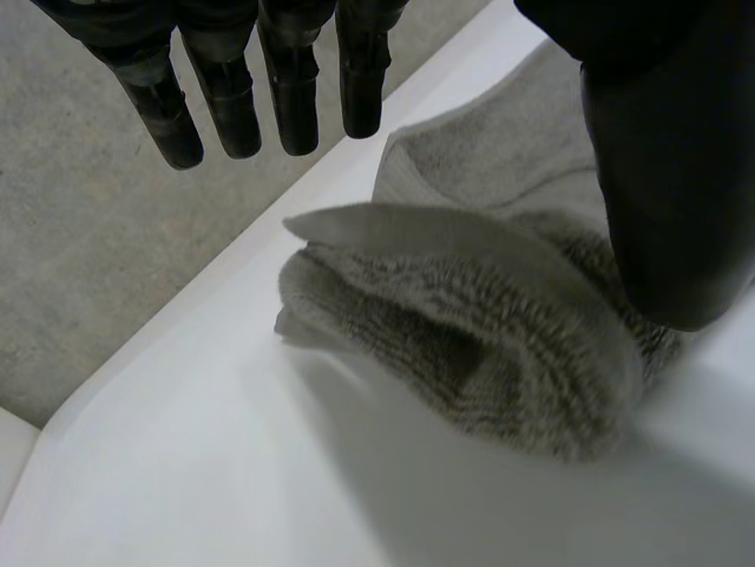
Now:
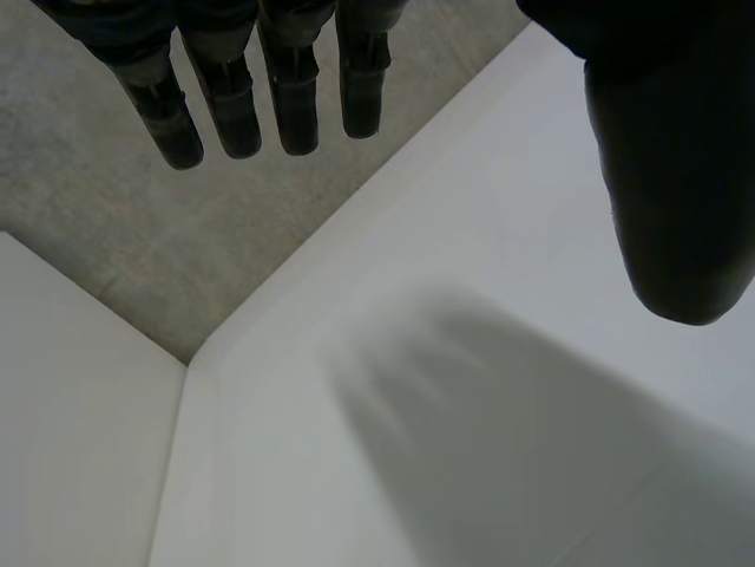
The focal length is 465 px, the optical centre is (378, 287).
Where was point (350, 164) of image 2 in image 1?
[234, 206]
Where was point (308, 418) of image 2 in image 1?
[132, 508]
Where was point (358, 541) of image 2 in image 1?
out of view
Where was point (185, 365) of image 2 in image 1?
[38, 428]
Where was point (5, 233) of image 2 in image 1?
out of view
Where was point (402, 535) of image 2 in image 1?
out of view
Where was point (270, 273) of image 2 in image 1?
[144, 321]
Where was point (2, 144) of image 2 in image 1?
out of view
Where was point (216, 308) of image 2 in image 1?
[80, 362]
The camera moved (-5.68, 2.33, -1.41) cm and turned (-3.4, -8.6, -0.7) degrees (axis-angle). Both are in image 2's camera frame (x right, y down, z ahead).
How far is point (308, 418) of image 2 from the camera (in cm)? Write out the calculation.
Same point in image 1: (132, 508)
Lens distortion: small
Without the rotation = (132, 508) rotated by (3.4, 8.6, 0.7) degrees = (218, 460)
Shift in x = 218 - 308 = -90 px
Pixels from centre = 218 - 378 = -160 px
Depth = (focal length × move right - pixels from centre × move ahead) / shift = (465 × (-5.68) - (-160) × (-1.41)) / (-90) = (-2641.2 - 225.6) / (-90) = -2866.8 / (-90) = 31.9 cm
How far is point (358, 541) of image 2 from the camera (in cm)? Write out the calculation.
Same point in image 1: out of view, so can't triangulate
Estimated depth ≈ 21.1 cm
